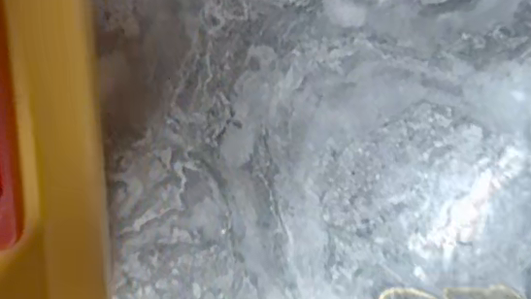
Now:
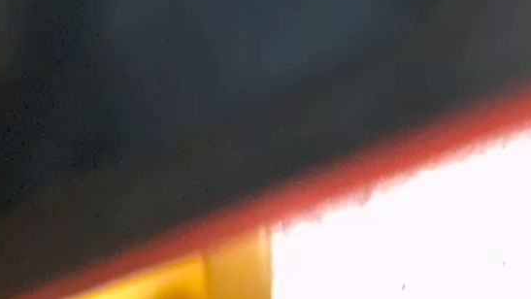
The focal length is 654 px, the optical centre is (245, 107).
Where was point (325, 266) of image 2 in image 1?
out of view
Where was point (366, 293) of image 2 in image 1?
out of view
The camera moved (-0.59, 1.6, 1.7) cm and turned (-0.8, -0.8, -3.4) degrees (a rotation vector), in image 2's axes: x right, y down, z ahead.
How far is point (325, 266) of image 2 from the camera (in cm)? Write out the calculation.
In image 1: out of view, so can't triangulate
Estimated depth: about 15.1 cm
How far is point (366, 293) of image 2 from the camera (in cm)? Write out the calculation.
In image 1: out of view, so can't triangulate
Estimated depth: about 15.2 cm
